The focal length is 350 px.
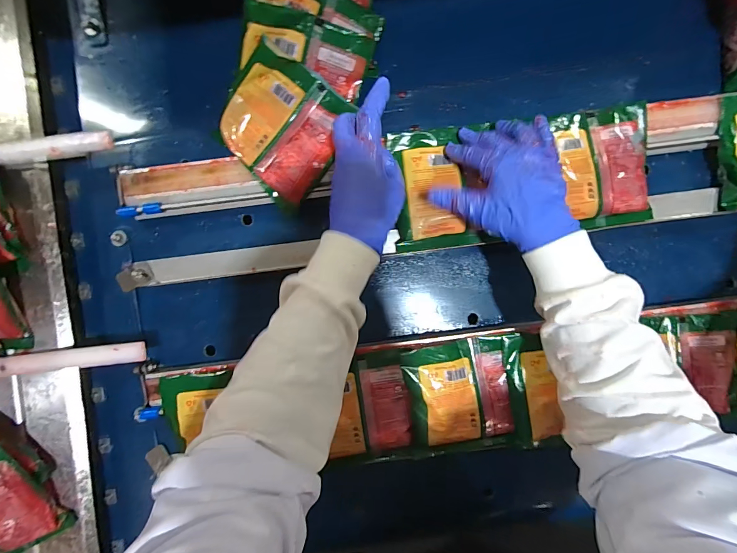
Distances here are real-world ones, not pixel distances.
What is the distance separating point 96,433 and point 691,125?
78.6cm

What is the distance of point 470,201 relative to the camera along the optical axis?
0.347 m

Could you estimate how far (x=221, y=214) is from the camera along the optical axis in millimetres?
427

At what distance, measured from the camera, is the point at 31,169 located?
0.395m

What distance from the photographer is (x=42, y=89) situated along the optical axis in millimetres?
406

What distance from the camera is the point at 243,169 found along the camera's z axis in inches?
15.82

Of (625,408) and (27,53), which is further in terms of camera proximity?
(27,53)

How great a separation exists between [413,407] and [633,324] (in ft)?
0.757

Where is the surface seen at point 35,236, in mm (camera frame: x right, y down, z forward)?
(-380, -45, 402)

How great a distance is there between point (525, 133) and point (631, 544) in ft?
1.109

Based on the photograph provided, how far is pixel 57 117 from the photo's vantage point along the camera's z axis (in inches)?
16.22

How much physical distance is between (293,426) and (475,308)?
0.833ft

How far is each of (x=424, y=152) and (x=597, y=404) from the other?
300mm

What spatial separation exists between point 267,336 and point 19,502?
1.161 ft

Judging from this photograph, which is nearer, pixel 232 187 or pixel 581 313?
pixel 581 313

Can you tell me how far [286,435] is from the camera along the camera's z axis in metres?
0.278

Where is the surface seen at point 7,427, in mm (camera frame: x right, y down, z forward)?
(-400, 167, 391)

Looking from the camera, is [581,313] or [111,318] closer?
[581,313]

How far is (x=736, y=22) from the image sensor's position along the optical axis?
41.0 cm

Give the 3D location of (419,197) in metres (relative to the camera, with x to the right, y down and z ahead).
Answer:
(0.058, -0.089, 0.397)

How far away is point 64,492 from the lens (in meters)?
0.402
